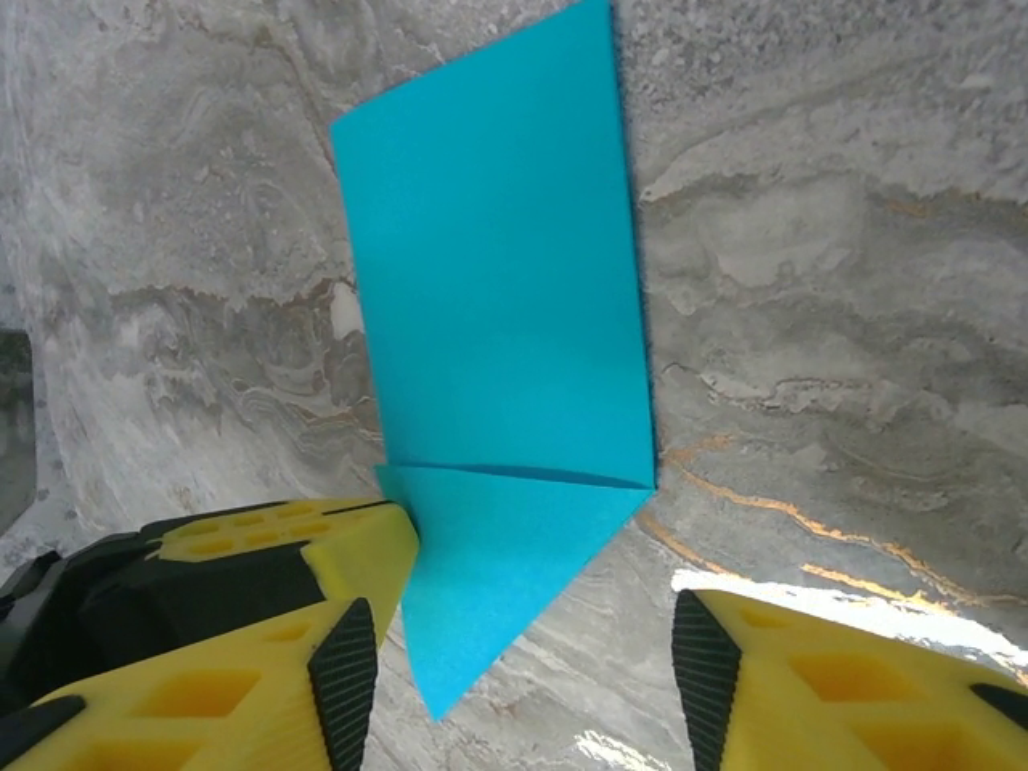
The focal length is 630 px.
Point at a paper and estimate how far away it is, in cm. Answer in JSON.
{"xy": [484, 175], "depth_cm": 14.3}
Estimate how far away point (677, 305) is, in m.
0.118
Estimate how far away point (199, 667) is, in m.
0.071
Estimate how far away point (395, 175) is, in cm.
16.4
